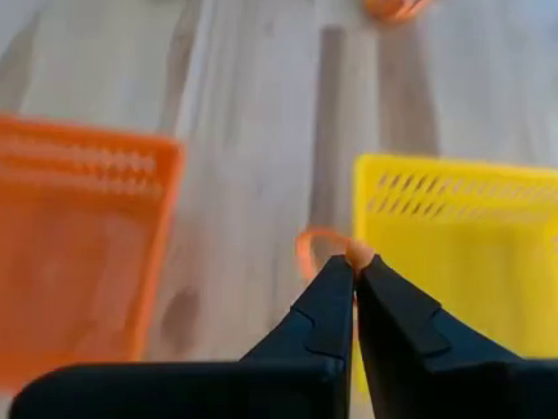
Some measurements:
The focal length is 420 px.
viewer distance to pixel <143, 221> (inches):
9.6
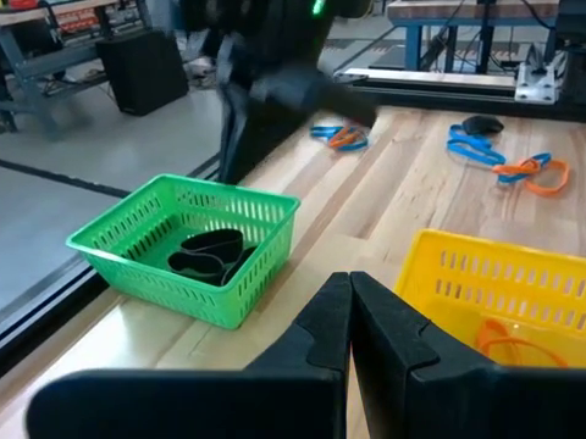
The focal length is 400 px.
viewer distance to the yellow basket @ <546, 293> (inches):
9.6
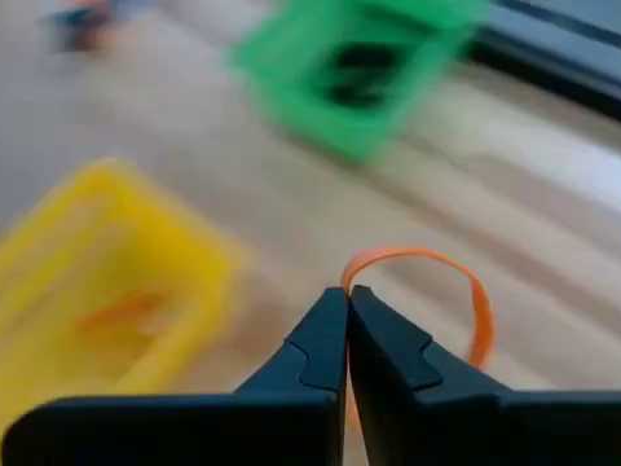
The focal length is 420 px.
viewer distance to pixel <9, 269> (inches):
8.7
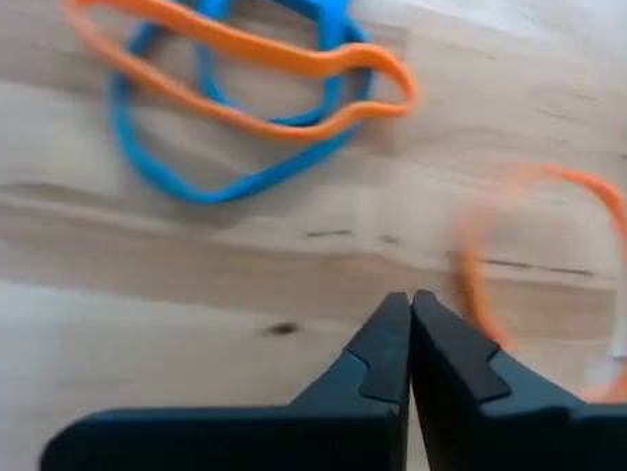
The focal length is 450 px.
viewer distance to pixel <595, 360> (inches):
4.7
